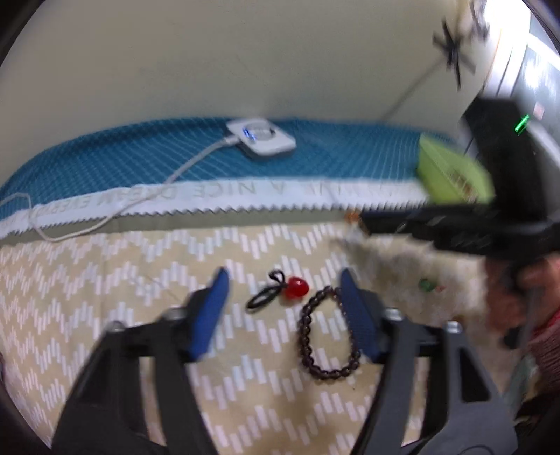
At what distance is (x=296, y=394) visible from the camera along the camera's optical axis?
0.099 m

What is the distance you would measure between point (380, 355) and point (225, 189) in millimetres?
183

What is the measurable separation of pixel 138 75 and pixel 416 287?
0.389 meters

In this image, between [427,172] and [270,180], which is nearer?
[270,180]

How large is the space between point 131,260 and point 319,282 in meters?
0.144

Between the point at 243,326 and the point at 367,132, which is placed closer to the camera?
the point at 243,326

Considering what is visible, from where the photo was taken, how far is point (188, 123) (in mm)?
257

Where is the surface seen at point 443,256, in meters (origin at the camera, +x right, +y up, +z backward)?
(0.179, -0.038, -0.189)

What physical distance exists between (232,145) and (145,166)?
109mm

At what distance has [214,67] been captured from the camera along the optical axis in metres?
0.214

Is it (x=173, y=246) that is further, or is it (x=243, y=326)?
(x=173, y=246)

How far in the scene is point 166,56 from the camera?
177 mm

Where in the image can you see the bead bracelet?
(327, 336)

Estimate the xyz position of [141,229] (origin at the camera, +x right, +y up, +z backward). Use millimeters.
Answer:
(-119, -6, -154)

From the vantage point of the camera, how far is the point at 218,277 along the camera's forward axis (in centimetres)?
10.2

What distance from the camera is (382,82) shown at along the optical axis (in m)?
0.296

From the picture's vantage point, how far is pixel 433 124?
41.0 centimetres

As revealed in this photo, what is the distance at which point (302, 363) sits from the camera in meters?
0.113
